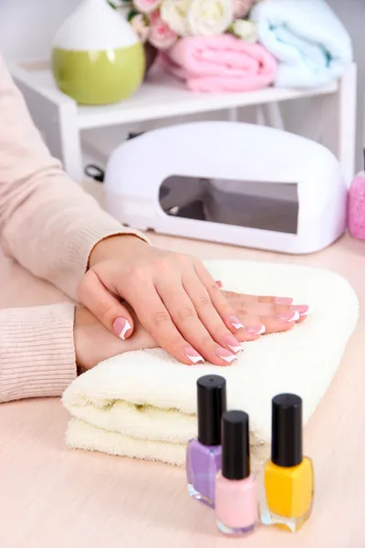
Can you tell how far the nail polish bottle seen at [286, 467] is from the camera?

75.8 centimeters

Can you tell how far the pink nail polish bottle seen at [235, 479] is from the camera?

75.2 centimeters

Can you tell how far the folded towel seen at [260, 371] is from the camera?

88.2 centimeters

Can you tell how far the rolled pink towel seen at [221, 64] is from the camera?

167.4 centimeters

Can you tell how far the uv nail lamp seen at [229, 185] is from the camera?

123.4 centimeters

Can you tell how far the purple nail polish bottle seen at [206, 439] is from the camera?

78.4 centimeters

